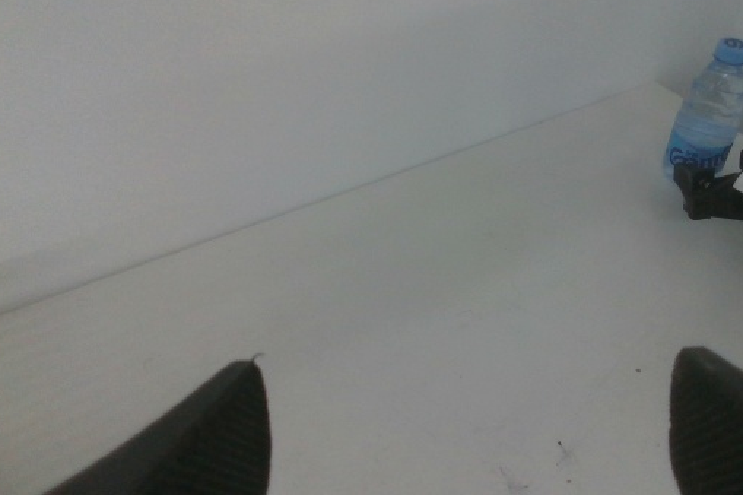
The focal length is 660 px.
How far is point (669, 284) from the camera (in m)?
0.641
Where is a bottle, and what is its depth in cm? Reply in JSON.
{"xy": [708, 116], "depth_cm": 68.2}
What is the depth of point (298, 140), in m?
0.653
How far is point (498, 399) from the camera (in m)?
0.542
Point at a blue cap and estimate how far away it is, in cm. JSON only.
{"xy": [732, 51], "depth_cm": 64.9}
